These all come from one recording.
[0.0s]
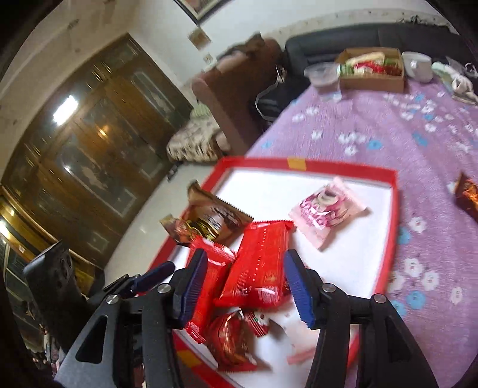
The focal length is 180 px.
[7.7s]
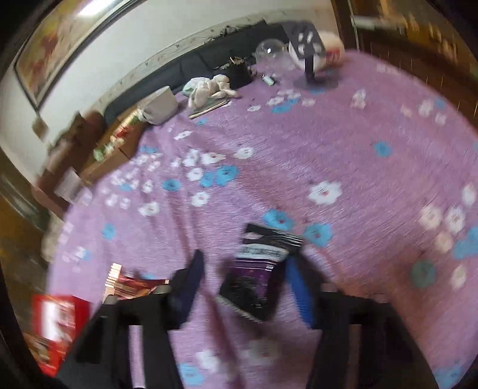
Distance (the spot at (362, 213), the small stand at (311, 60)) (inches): 10.9
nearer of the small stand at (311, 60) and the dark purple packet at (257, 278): dark purple packet
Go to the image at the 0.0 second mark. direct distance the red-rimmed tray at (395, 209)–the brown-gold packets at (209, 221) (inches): 7.9
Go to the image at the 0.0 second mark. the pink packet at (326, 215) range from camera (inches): 6.4
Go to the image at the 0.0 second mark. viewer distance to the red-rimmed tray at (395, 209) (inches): 5.0
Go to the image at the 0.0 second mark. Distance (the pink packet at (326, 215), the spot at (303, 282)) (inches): 3.9
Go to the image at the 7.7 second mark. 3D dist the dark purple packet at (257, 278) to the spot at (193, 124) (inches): 10.4
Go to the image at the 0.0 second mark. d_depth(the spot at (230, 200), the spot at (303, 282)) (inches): 7.6
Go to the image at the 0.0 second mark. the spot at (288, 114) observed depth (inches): 14.0
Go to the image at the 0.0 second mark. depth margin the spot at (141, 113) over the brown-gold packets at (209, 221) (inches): 85.0
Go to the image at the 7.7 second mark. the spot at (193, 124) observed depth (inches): 10.9
